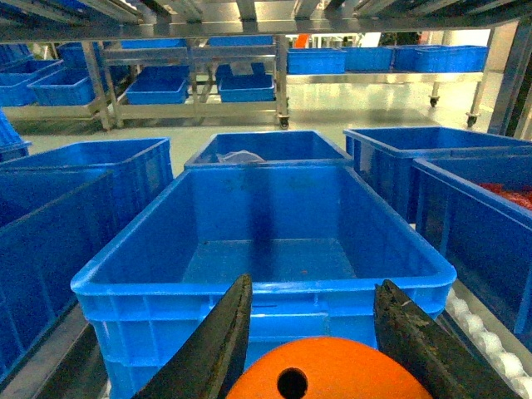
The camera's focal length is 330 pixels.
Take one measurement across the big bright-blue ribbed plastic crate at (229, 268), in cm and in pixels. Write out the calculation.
Real size ≈ 33.4 cm
Opposite edges: (78, 300), (412, 230)
Apparent size = √((412 − 78)² + (300 − 230)²) = 341 px
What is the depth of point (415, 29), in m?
0.848
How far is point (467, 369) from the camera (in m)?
0.063
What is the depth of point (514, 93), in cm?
92.0
